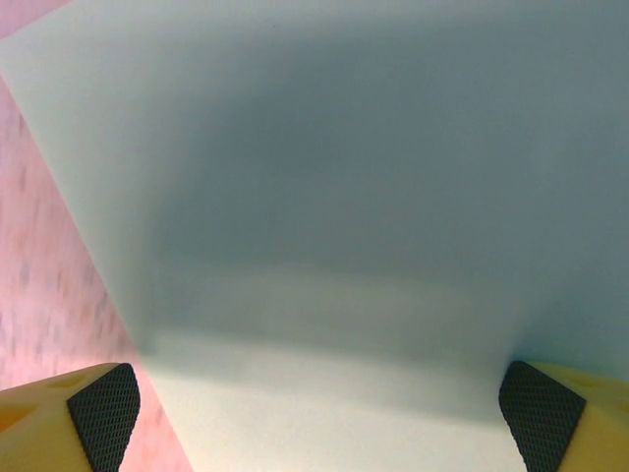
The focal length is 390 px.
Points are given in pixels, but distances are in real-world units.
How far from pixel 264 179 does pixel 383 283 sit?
38 mm

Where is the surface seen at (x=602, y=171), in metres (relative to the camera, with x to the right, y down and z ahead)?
(0.060, -0.014, 0.080)

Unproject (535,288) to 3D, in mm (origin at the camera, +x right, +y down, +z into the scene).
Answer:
(50, 11, 87)

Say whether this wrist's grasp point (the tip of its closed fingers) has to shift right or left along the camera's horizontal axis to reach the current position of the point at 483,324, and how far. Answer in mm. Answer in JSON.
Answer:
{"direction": "right", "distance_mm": 38}

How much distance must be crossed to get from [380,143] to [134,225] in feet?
0.218

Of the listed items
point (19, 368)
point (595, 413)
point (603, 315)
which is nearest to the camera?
point (595, 413)

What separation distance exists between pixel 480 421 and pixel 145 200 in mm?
101

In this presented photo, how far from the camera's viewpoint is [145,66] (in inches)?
3.59

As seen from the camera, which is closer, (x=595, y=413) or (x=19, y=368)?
(x=595, y=413)

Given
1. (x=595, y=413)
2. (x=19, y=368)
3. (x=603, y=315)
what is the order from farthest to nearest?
1. (x=19, y=368)
2. (x=603, y=315)
3. (x=595, y=413)

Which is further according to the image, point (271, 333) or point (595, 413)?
point (271, 333)

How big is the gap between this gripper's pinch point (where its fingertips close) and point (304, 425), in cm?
2.0

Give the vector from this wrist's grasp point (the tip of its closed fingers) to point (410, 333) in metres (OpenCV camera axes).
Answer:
(0.022, -0.012, 0.001)

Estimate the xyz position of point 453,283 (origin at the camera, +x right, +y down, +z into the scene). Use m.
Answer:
(0.032, 0.010, 0.090)

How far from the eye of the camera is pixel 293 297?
0.097m

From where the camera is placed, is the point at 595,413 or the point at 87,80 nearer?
the point at 595,413

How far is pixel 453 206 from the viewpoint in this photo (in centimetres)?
8.6

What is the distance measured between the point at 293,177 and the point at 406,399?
63 mm

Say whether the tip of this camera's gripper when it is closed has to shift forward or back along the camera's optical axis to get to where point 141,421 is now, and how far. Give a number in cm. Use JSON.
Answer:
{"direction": "forward", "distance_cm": 2.1}

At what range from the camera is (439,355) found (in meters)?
0.094

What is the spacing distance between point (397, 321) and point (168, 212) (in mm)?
64

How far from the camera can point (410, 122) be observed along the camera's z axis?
84 millimetres

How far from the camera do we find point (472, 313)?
9.0 centimetres

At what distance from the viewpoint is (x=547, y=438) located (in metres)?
0.077

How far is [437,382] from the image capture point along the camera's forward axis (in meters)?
0.095

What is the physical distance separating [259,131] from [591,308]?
0.280 feet

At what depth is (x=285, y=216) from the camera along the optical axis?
0.093 metres
